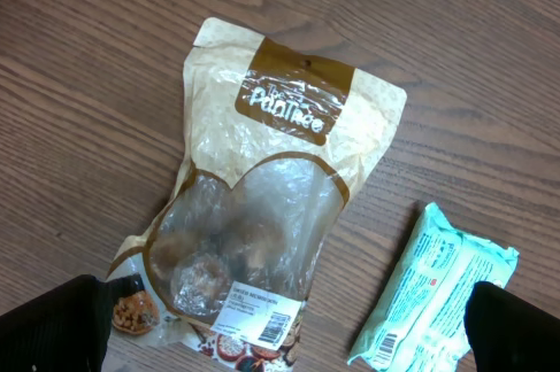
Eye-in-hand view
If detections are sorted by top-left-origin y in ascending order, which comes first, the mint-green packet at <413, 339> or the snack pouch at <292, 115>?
The snack pouch
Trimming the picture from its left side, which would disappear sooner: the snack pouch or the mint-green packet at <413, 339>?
The snack pouch
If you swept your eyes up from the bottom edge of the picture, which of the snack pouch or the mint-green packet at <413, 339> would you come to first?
The mint-green packet
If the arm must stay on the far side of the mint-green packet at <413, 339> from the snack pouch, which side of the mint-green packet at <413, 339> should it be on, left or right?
Right
